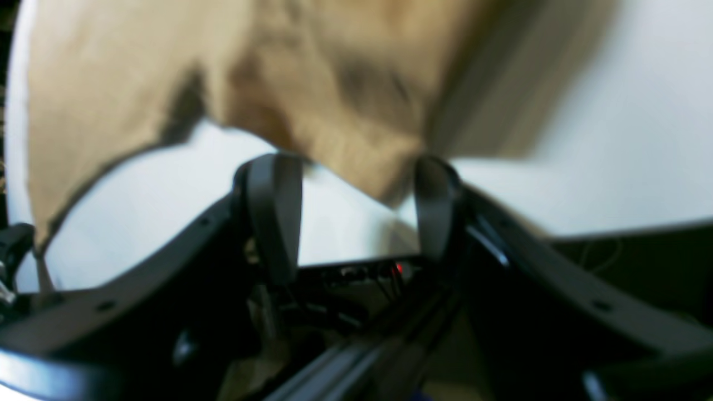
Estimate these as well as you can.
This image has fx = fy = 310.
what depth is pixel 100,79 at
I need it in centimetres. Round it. Maybe 26 centimetres.
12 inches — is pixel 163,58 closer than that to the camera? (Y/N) Y
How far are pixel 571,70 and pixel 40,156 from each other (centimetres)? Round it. It comes to 50 centimetres.
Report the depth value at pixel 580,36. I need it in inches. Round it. It's about 4 inches away.
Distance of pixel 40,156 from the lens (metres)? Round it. 0.34 metres from the camera.
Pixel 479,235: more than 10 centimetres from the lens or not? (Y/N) N
